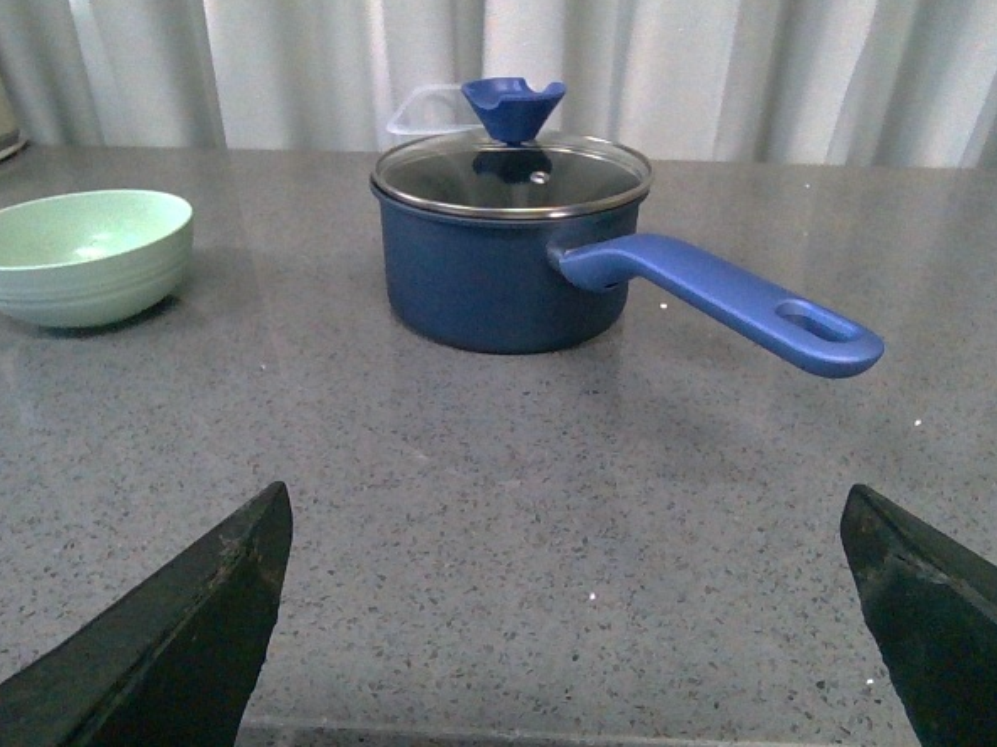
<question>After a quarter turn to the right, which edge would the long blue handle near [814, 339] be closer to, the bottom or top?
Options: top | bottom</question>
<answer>bottom</answer>
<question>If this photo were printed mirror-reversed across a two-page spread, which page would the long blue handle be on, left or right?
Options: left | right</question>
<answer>left</answer>
